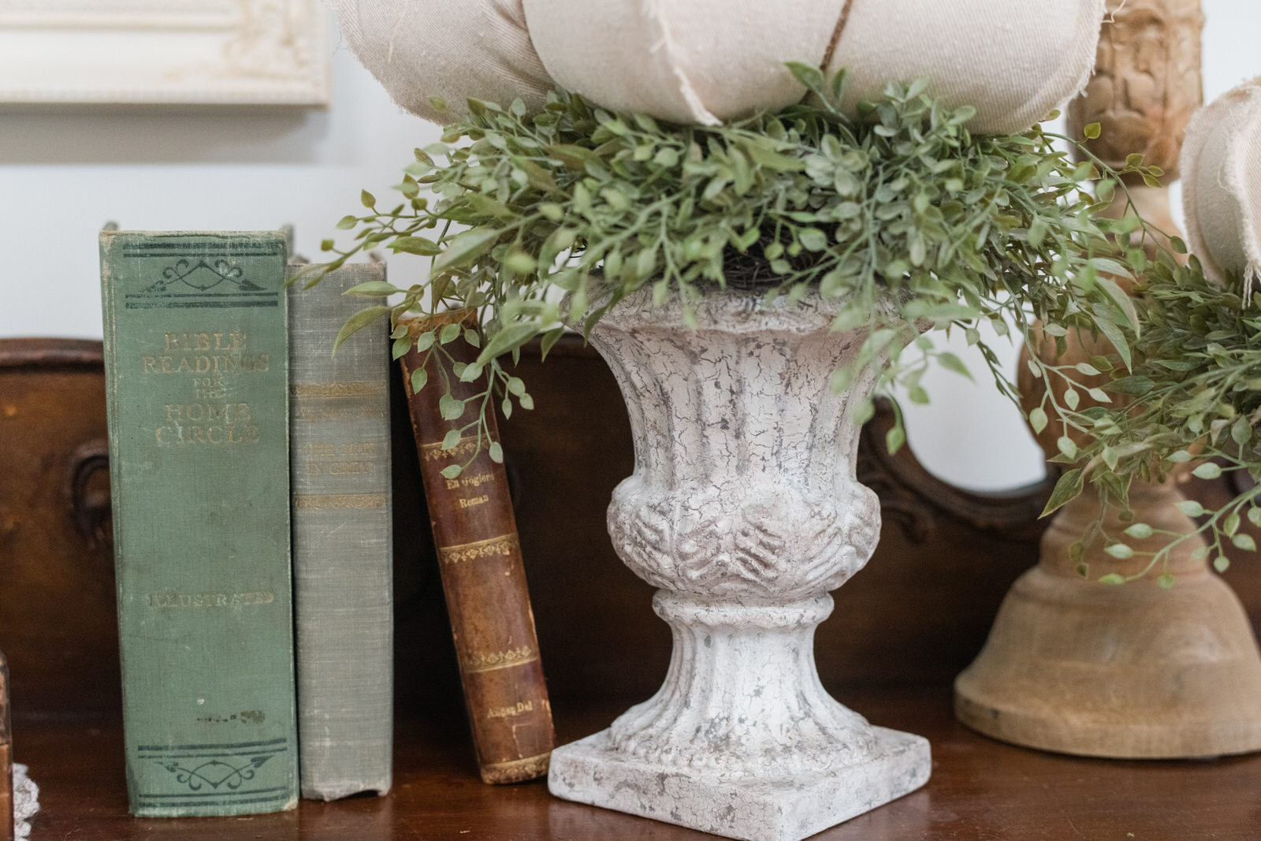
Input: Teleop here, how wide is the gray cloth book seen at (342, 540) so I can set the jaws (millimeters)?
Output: The gray cloth book seen at (342, 540): about 38 millimeters.
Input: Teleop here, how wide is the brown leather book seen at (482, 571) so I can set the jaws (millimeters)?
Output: The brown leather book seen at (482, 571): about 32 millimeters.
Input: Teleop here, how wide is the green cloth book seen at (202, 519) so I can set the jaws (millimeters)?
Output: The green cloth book seen at (202, 519): about 68 millimeters.
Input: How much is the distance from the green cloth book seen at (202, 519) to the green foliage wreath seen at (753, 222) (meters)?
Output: About 0.248 meters apart.
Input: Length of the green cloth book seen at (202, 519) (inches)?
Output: around 9.0 inches
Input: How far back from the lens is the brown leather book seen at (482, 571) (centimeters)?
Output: The brown leather book seen at (482, 571) sits about 77.9 centimeters away.
